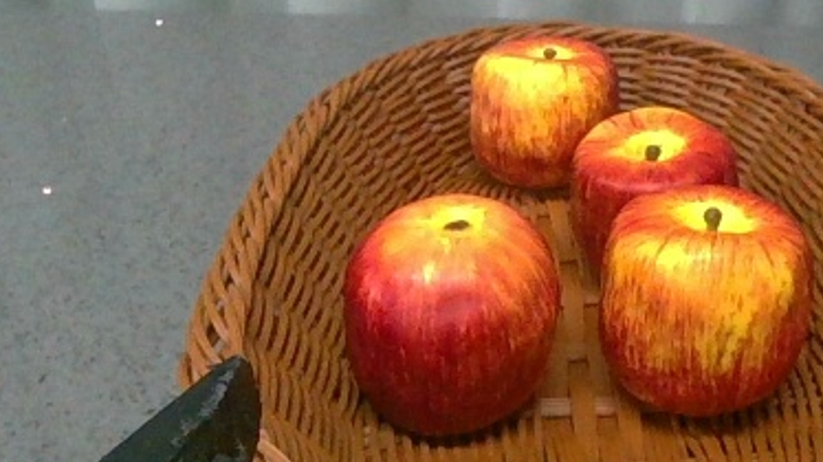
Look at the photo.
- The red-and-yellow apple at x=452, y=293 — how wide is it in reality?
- 64 millimetres.
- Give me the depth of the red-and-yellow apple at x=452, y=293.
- 254 millimetres.
